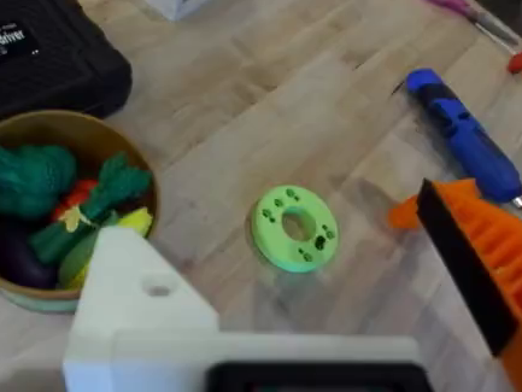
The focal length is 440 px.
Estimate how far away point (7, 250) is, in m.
0.317
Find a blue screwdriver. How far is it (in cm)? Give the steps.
Location: (488, 167)
Endpoints: (416, 72), (520, 209)
Size in pixels = √((520 - 416)² + (209 - 72)²) = 172 px
Real size ≈ 22.1 cm
Depth = focal length × real size / size in pixels = 440 × 22.1 / 172 = 56.5 cm
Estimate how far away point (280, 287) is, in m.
0.419
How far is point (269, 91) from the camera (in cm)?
54.0
